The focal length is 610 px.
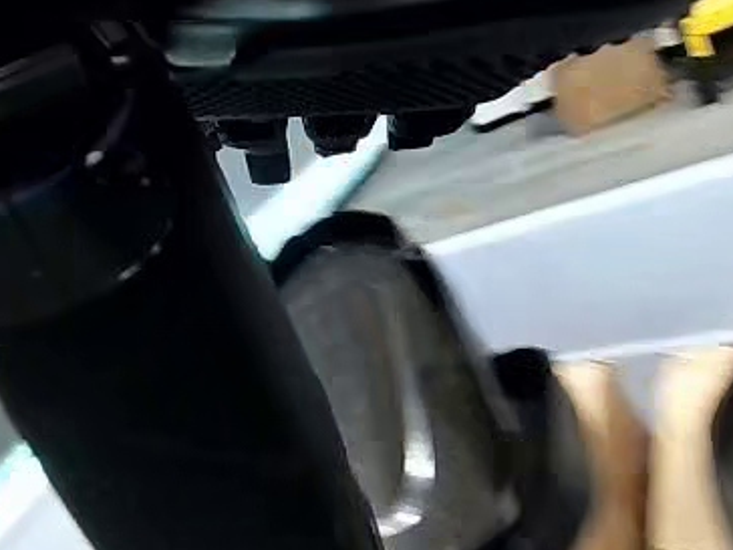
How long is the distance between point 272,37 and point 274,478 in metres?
0.047

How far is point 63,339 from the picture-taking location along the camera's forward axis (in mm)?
56

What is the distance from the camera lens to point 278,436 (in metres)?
0.068

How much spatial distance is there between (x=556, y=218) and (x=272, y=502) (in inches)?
10.93

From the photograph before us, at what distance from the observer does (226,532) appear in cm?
6.9

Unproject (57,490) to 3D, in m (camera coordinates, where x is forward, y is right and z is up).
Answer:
(0.066, -0.036, -0.025)

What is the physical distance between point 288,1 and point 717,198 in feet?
0.918

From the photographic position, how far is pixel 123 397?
60 mm

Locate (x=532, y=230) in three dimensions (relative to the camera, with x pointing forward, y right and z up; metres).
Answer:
(0.327, 0.082, 0.023)

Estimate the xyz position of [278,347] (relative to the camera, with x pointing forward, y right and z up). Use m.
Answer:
(0.069, -0.010, -0.008)

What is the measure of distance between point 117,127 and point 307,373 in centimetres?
3.7

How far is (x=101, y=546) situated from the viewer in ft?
0.223

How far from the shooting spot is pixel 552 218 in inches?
12.72

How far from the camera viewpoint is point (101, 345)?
0.057 meters

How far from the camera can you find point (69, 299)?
0.054m

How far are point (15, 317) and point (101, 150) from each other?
0.018 m

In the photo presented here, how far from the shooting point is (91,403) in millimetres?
59
